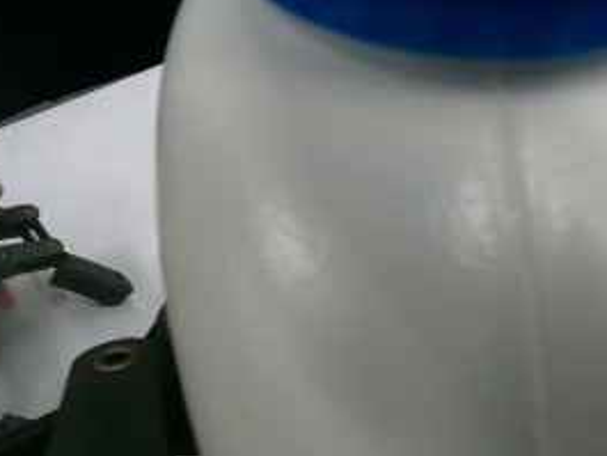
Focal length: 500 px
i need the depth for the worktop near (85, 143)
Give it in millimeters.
398

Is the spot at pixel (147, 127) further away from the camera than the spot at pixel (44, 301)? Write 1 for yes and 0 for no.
1

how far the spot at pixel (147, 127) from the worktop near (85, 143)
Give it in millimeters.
48

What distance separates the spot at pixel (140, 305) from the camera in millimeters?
303

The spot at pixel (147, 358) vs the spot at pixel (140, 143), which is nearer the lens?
spot at pixel (147, 358)

